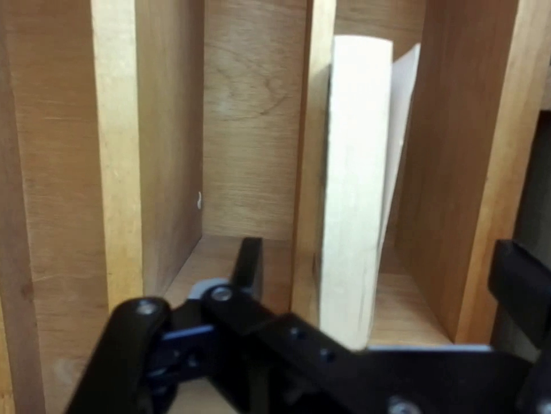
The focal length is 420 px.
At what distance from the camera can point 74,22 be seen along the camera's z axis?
0.978 feet

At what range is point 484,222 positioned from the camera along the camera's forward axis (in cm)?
19.5

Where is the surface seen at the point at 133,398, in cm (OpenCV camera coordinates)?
(-2.7, 3.6, 8.0)

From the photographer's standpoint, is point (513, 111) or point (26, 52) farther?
point (26, 52)

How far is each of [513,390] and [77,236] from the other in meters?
0.331

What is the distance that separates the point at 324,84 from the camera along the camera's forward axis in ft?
0.603

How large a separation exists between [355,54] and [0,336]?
1.103 feet

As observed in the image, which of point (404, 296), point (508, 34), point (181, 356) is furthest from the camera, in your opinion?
point (404, 296)

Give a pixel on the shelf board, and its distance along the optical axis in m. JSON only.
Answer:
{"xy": [318, 103], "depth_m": 0.186}

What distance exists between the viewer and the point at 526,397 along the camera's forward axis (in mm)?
70

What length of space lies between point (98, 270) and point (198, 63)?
185 millimetres

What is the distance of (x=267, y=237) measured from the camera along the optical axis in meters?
0.340

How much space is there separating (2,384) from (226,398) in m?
0.318

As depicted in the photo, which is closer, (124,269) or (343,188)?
(343,188)

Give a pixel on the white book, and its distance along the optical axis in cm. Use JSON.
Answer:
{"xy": [356, 190], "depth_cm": 15.5}

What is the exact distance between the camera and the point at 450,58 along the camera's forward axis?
9.61 inches

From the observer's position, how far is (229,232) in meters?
0.340

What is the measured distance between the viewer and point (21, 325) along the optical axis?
1.143 feet

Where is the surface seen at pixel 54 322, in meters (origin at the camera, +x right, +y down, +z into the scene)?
(-0.185, 0.098, 0.364)
